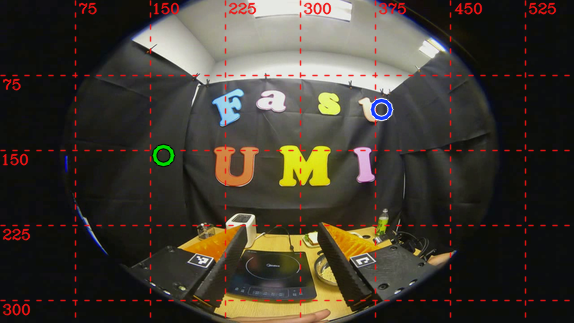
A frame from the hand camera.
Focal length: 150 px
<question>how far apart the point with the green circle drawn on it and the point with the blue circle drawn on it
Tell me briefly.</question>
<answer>They're about 1771 millimetres apart.</answer>
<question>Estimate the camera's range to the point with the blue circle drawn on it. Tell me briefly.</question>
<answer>Looks like 1010 millimetres.</answer>
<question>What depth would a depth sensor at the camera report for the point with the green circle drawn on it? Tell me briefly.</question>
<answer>Its depth is about 661 millimetres.</answer>
